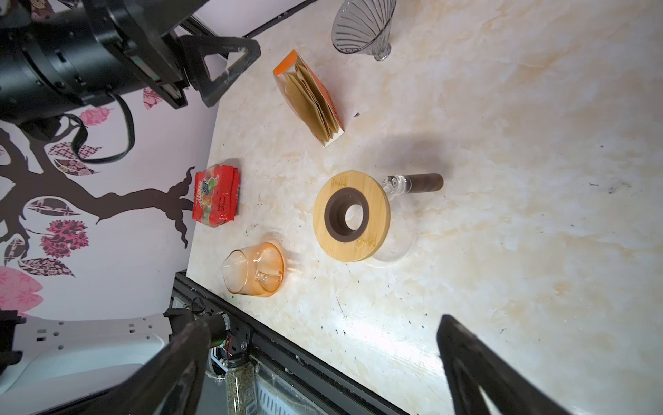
From the camera's point of view, which is nearer: the surface at (336, 271) or the surface at (587, 123)?
surface at (587, 123)
From the camera's point of view, which is nearer: the surface at (493, 82) or the surface at (557, 398)?
surface at (557, 398)
From the camera's point of view, which is nearer: the surface at (566, 279) or the surface at (424, 396)?
surface at (566, 279)
Looking at this photo, what's the depth of the surface at (189, 116)? Give it in cm. Just the number.
75.9
Let me check the distance from the surface at (557, 398) to the surface at (424, 396). Give it in cm. Just the number.
13.4
